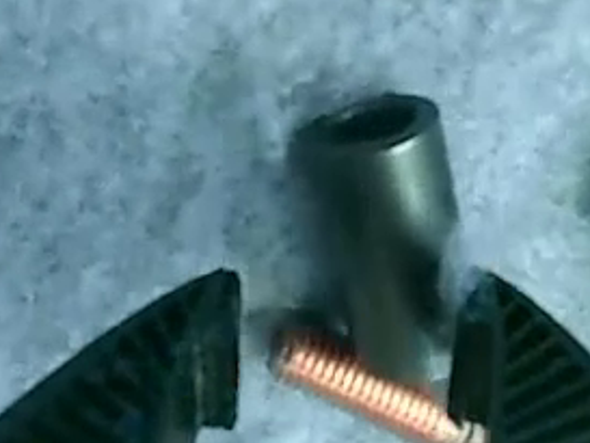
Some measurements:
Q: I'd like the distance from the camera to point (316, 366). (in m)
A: Its depth is about 0.136 m.
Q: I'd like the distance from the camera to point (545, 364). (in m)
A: Its depth is about 0.110 m.
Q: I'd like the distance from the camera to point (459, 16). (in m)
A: Its depth is about 0.124 m.
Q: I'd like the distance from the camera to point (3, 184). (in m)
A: Its depth is about 0.126 m.
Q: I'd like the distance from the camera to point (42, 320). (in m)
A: Its depth is about 0.135 m.
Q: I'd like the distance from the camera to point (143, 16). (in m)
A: Its depth is about 0.119 m.
